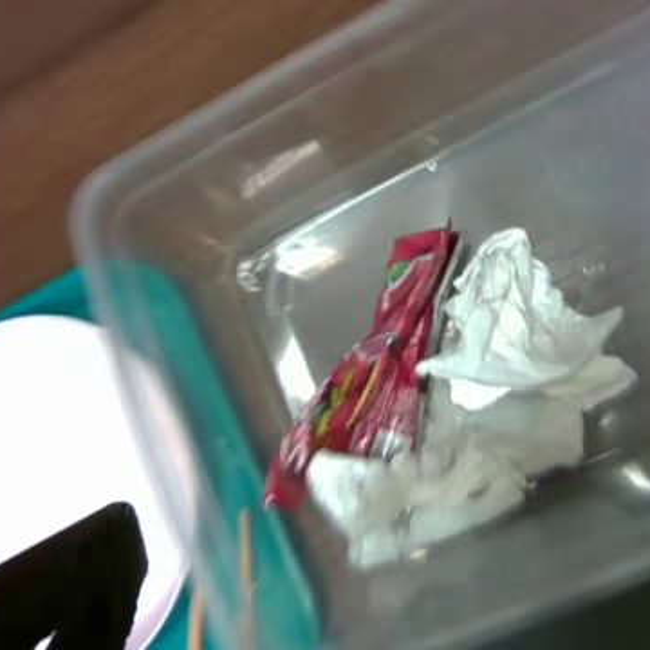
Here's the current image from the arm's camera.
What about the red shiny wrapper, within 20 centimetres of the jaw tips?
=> Yes.
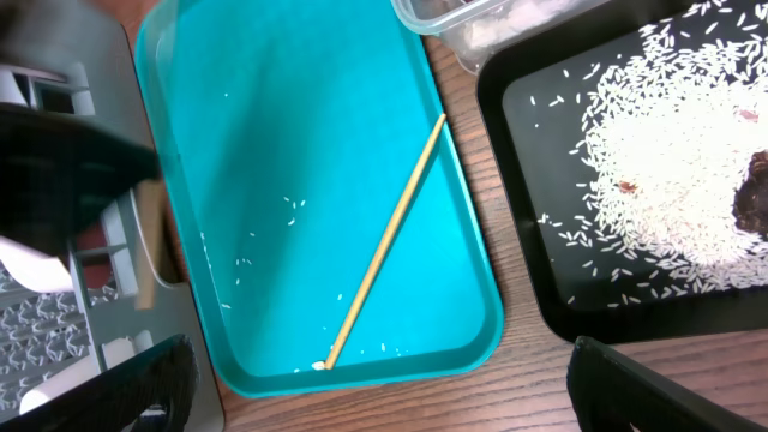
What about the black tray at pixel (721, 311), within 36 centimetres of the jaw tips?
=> Yes.
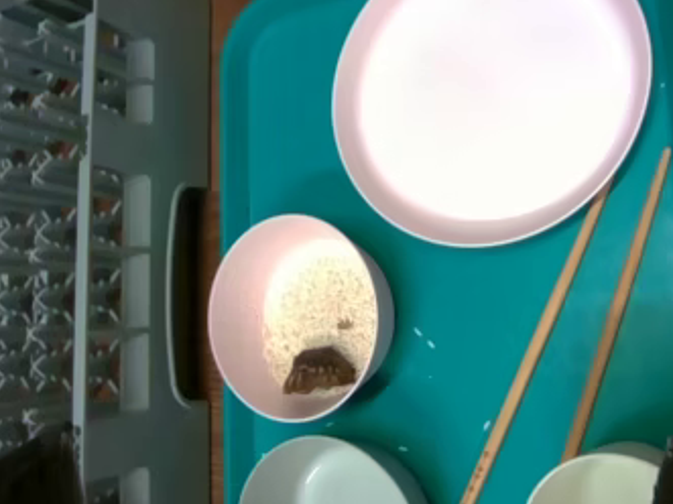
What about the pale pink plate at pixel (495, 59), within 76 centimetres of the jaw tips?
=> Yes.
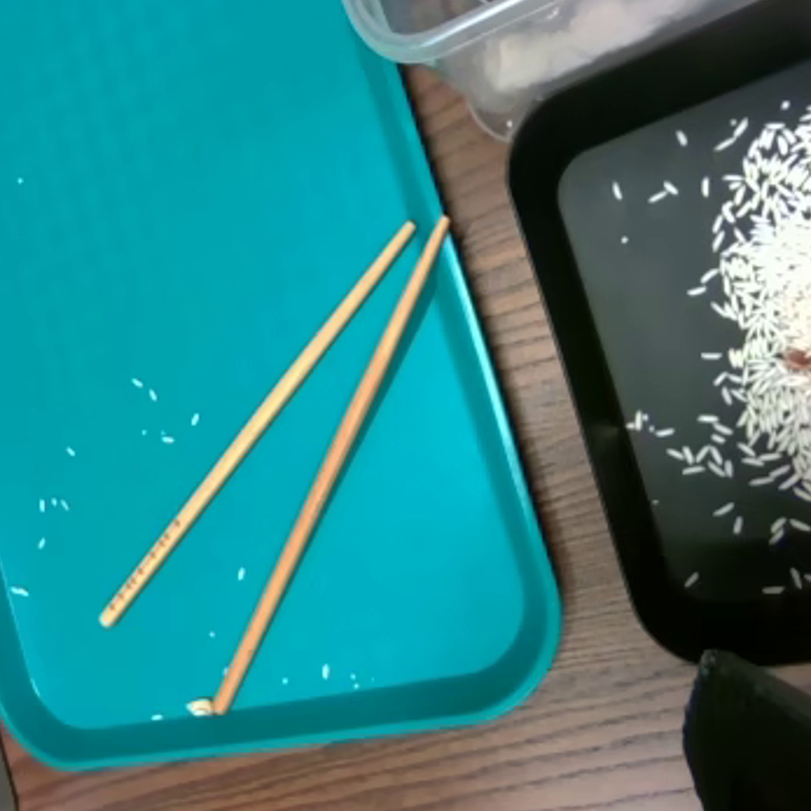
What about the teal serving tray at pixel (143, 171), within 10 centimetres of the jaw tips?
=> No.
